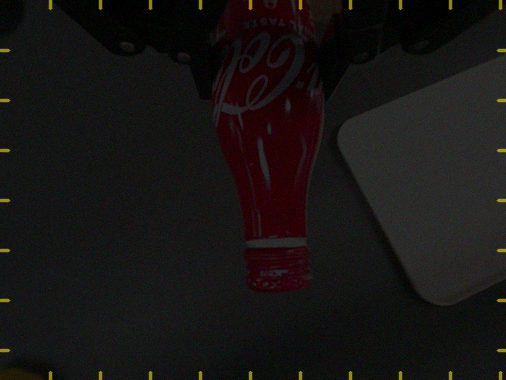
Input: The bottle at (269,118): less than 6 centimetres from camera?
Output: no
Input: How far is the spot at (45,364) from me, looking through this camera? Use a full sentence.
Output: Along the camera's viewing axis, the spot at (45,364) is 36.1 centimetres out.
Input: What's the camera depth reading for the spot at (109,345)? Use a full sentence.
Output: The distance between the lens and the spot at (109,345) is 36.6 centimetres.
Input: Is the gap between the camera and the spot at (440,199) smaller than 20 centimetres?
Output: no
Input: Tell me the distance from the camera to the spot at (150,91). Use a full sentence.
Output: Looking through the camera, the spot at (150,91) is about 44.5 centimetres away.
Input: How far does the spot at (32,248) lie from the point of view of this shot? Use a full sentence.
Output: The spot at (32,248) sits 39.3 centimetres from the camera.
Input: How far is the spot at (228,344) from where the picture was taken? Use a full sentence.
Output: The spot at (228,344) is at a depth of 36.6 centimetres.
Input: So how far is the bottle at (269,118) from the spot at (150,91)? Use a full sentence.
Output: The distance of the bottle at (269,118) from the spot at (150,91) is about 38.4 centimetres.
